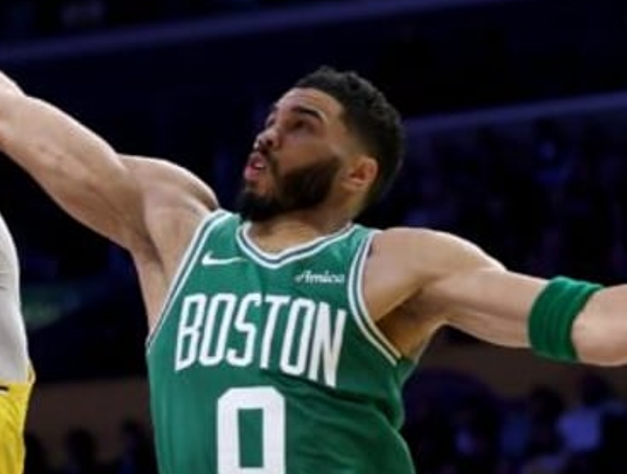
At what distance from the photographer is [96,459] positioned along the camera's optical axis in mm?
17782

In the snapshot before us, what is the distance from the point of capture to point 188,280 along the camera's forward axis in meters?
6.09

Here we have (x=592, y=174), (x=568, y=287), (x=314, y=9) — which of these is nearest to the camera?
(x=568, y=287)

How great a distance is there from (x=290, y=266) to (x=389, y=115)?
0.48m

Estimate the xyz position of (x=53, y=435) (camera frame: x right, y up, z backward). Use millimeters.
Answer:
(-1877, -1435, -19499)

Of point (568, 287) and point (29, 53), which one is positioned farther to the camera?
point (29, 53)

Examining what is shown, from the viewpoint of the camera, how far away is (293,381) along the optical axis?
5893mm

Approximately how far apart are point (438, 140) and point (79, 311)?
10.0 ft

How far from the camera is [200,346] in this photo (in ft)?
19.5

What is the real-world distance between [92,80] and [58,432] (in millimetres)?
6218

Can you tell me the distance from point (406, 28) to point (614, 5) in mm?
1829

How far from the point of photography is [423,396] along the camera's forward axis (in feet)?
58.6

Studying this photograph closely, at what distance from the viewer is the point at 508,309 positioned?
572cm

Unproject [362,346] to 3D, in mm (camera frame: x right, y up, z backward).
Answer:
(106, -241, -5936)

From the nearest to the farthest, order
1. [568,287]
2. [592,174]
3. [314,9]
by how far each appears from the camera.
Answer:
[568,287]
[592,174]
[314,9]

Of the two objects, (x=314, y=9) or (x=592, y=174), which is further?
(x=314, y=9)

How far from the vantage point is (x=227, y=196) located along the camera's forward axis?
67.3ft

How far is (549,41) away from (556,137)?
3.92 m

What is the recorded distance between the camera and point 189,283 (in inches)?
240

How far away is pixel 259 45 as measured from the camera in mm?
24349

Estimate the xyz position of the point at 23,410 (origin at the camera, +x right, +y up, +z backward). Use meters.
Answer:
(-0.73, -0.43, -6.74)

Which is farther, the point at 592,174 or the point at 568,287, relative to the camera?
the point at 592,174

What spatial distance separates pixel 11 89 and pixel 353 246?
3.24ft
